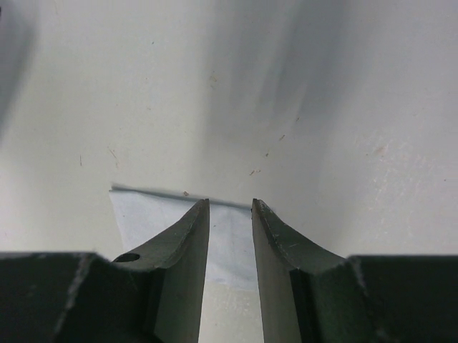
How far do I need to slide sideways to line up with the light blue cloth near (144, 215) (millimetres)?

73 left

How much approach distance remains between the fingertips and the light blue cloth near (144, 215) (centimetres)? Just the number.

4.0

